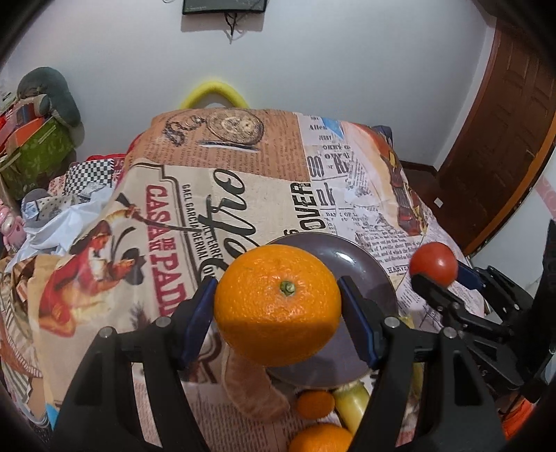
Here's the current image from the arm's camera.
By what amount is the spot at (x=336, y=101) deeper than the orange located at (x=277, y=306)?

approx. 106.4 cm

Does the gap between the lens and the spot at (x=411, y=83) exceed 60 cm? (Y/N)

Y

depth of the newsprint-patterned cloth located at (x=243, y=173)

approx. 37.3 cm

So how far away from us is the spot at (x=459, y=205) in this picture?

approx. 147.2 cm

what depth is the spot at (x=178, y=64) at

approx. 78.7 cm

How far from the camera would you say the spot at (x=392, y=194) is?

approx. 39.1 cm

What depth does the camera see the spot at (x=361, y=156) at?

approx. 43.4 cm

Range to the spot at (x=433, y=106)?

approx. 121.4 cm

